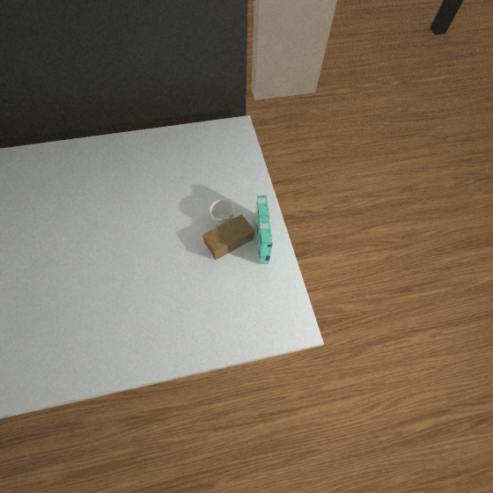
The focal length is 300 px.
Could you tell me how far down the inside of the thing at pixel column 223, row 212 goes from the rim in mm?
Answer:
48
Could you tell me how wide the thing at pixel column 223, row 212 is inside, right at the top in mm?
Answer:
61
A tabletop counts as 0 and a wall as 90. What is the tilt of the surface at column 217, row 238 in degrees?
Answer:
0
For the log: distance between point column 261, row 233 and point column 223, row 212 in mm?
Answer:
188
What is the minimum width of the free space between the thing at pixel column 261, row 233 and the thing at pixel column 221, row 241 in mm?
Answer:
8
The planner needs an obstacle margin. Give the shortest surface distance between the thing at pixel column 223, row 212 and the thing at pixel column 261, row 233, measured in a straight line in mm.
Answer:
58
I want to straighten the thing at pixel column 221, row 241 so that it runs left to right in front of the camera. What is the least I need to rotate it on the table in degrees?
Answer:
32
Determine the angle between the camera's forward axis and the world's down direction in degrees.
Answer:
28
